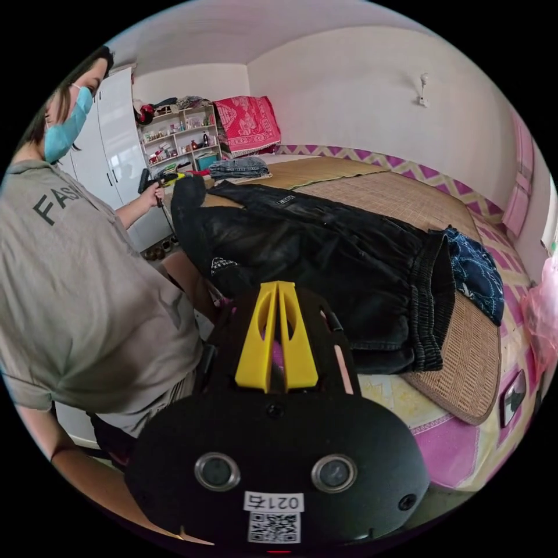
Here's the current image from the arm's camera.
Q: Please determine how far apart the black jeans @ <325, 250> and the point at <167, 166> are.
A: 389 cm
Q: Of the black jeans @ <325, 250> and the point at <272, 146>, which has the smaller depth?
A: the black jeans @ <325, 250>
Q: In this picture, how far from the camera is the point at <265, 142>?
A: 257 cm
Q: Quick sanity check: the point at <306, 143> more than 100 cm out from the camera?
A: yes
